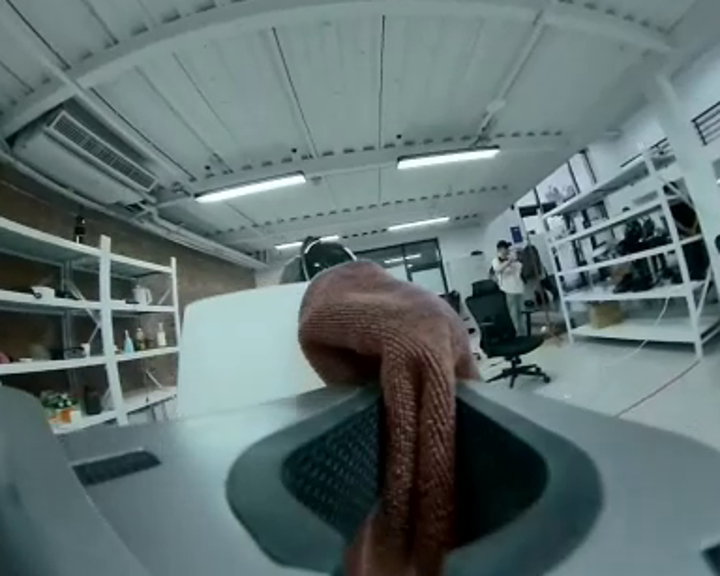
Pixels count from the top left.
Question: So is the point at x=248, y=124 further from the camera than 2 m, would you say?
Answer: Yes.

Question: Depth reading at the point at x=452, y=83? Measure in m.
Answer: 2.04 m.

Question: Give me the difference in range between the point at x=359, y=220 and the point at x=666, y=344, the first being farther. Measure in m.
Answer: 3.16 m.

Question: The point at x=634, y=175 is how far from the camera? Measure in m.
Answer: 1.90 m.

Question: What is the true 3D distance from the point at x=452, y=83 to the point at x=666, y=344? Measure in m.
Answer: 3.38 m.

